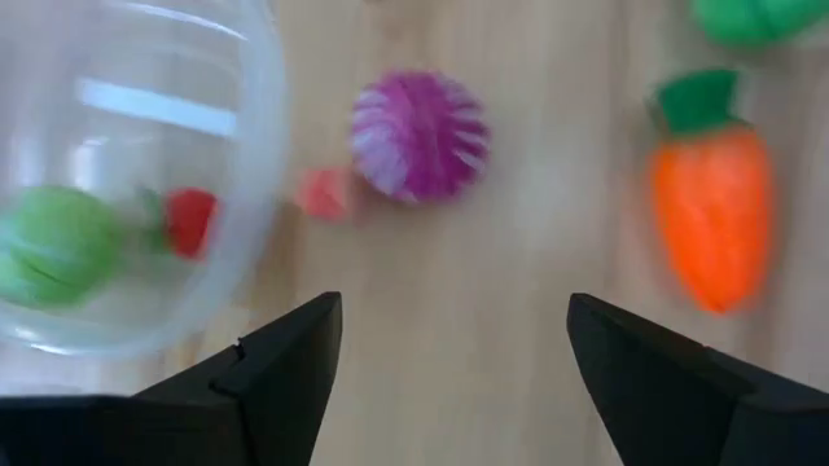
Shift the hand to face the purple ball @ <419, 130>: how much over and up or down (centimetres)? Round it. Leave out the unit. Positive means right and down.
(-1, -4)
Should the end effector go left or right so it's aligned with the green ball @ <61, 234>?
left
Would the purple ball @ <419, 130> remain out ahead of the end effector after it moves 10 cm forward? Reply YES or NO.
NO
